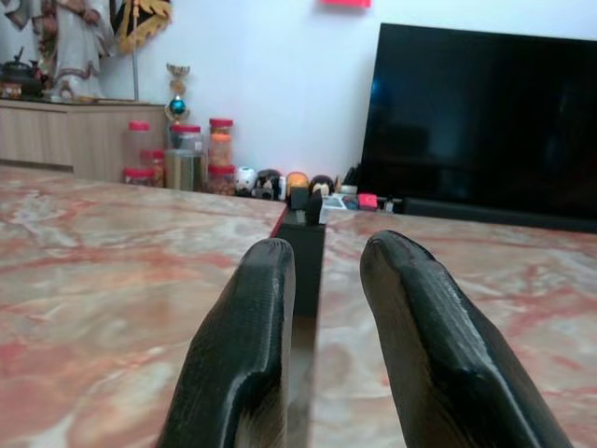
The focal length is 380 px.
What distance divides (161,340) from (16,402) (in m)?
0.114

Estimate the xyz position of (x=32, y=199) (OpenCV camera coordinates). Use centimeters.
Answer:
(-55.0, -5.4, 77.2)

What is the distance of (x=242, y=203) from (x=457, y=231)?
47.5 cm

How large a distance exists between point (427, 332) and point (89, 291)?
45.8cm

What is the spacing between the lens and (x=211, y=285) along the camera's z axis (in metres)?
0.473

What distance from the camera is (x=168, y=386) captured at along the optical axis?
0.303 m

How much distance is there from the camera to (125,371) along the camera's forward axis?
316 mm

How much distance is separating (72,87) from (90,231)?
3.171 feet

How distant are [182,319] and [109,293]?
4.10 inches

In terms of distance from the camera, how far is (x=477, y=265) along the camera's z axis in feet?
1.999

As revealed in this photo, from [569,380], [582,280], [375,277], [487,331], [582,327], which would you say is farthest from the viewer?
[582,280]

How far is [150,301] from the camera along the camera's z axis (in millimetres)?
422

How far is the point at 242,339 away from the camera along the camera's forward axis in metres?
0.061

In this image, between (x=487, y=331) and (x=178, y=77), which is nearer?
(x=487, y=331)

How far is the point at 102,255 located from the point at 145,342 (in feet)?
0.757

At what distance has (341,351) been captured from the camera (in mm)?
368

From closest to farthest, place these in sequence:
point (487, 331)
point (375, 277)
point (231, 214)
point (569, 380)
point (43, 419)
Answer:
point (487, 331)
point (375, 277)
point (43, 419)
point (569, 380)
point (231, 214)

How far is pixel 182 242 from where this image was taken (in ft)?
1.973

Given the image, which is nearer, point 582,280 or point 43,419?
point 43,419

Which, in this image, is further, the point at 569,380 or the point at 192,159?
the point at 192,159

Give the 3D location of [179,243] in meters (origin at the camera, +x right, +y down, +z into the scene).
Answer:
(-0.191, 0.028, 0.596)

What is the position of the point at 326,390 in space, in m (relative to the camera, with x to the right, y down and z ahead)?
(0.021, 0.138, 0.315)

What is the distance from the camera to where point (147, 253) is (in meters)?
0.547
